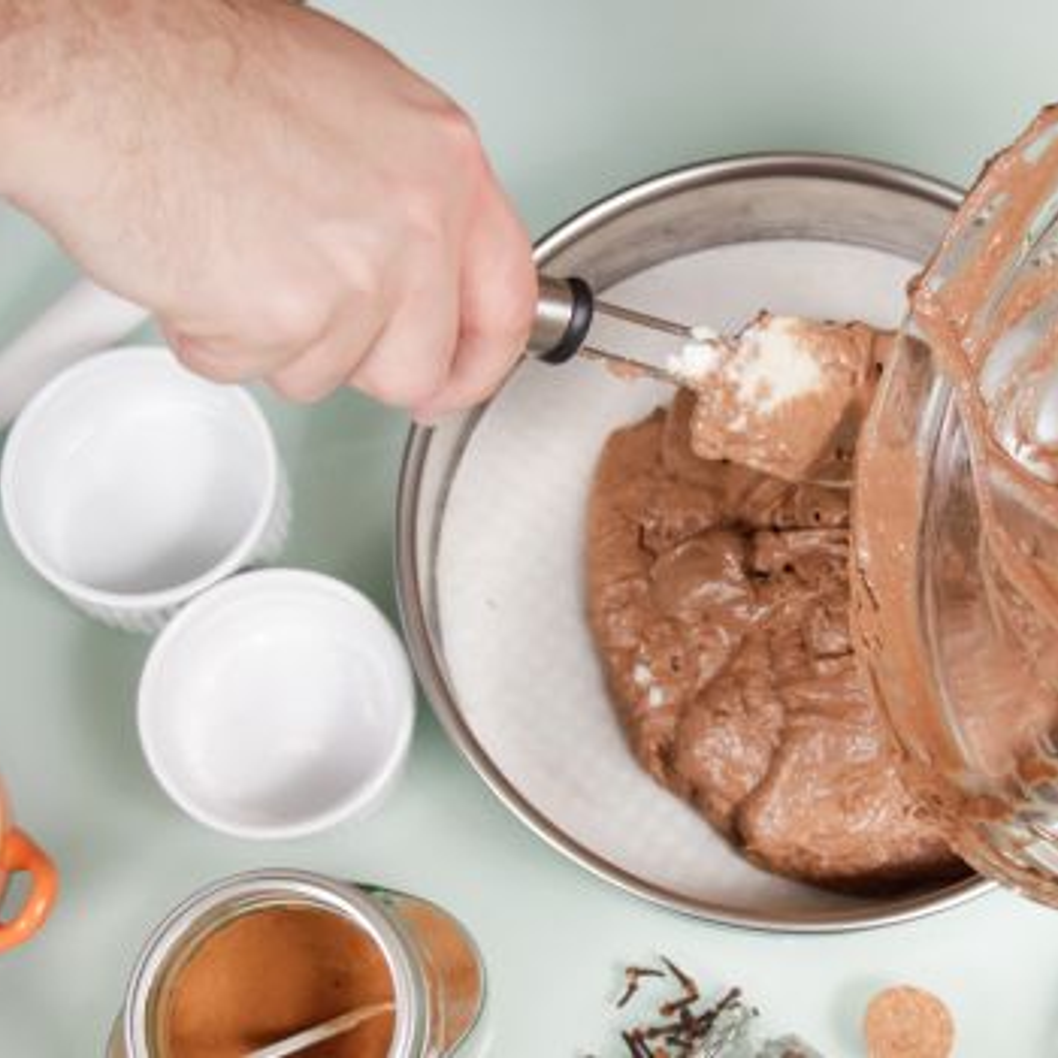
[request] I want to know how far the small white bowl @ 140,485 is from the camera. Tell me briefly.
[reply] The distance between the lens and the small white bowl @ 140,485 is 756 millimetres.
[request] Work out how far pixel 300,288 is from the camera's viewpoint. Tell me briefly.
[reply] Looking through the camera, pixel 300,288 is about 612 millimetres away.
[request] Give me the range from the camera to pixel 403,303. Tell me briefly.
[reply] The estimated depth of pixel 403,303 from the camera is 630 millimetres.
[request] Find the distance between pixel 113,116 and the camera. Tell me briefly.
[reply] Looking through the camera, pixel 113,116 is about 599 millimetres away.
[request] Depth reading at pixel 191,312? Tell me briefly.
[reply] Pixel 191,312 lies at roughly 611 millimetres from the camera.
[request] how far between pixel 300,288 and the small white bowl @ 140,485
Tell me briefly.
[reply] A string stretched from pixel 300,288 to the small white bowl @ 140,485 would measure 168 millimetres.
